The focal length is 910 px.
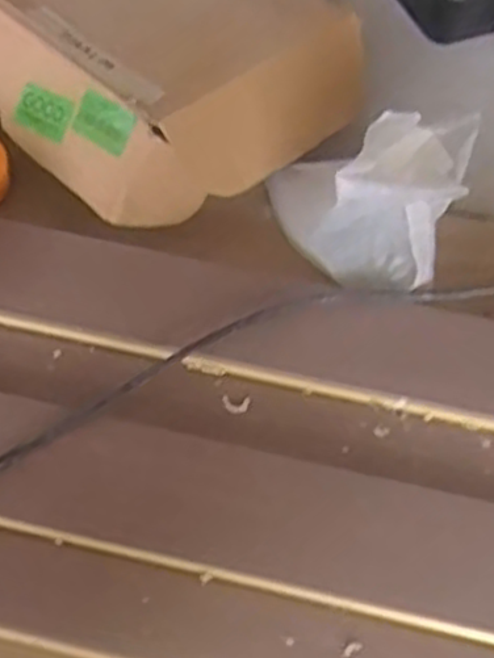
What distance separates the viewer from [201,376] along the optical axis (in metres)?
0.542

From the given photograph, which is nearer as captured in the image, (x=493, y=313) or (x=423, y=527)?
(x=423, y=527)

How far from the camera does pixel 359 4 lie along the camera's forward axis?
31.25 inches

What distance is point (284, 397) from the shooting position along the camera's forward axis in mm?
548

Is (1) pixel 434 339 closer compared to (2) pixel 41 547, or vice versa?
(2) pixel 41 547

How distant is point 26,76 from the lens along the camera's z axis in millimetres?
622

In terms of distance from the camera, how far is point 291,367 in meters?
0.560

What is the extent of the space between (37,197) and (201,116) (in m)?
0.154

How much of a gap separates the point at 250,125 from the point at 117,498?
26.5cm

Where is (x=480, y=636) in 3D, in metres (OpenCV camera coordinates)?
(0.116, 0.154, 0.484)

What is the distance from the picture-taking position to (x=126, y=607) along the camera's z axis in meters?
0.476

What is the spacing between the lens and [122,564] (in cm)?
48.5

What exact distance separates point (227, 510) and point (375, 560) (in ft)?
0.266

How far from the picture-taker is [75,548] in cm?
48.6

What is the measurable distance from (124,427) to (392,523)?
0.155 metres

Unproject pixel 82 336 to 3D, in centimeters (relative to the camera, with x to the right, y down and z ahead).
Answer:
(-10.1, 0.5, 55.1)

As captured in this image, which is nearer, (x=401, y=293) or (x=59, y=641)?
(x=59, y=641)

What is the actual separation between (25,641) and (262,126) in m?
0.351

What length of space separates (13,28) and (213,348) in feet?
0.941

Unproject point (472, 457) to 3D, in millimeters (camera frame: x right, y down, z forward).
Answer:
(128, 73, 542)

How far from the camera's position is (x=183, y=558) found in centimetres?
48.9
